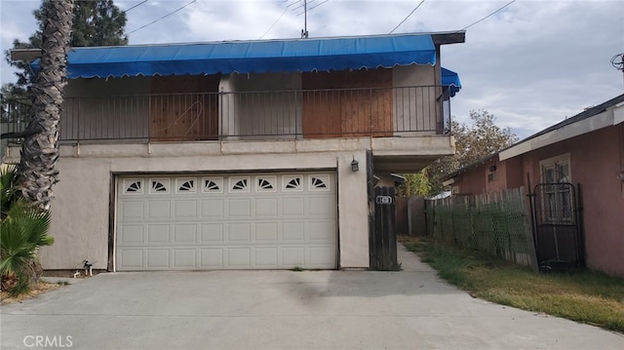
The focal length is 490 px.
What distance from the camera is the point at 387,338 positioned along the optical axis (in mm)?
5629

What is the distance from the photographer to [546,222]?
36.8ft

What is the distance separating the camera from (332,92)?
11.6m

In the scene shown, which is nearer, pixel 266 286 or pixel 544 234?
pixel 266 286

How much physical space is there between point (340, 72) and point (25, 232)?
741cm

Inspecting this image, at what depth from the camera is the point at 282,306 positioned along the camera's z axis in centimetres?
718

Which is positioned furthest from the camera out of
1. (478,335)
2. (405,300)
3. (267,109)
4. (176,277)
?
(267,109)

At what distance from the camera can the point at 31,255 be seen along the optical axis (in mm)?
8148

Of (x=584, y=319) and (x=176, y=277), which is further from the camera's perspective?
(x=176, y=277)

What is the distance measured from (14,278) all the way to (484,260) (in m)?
9.47

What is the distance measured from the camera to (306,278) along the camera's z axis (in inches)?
372

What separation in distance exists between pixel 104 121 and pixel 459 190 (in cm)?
1459

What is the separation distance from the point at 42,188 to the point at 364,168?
6.14 m

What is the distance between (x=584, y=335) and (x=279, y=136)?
25.3ft

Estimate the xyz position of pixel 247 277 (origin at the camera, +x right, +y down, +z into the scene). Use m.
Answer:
(-1.26, 2.00, 9.55)

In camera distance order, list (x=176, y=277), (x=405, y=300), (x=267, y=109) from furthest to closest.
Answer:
(x=267, y=109), (x=176, y=277), (x=405, y=300)

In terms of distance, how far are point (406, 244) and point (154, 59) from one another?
9899 mm

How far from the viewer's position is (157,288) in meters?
8.67

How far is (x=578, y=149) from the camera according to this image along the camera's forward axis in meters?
10.2

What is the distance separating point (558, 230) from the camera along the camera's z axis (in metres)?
10.5

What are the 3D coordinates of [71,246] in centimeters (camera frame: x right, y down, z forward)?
(-517, 153, 1055)

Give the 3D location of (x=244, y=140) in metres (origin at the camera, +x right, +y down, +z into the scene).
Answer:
(-1.48, -0.74, 10.67)

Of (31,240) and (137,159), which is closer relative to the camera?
(31,240)
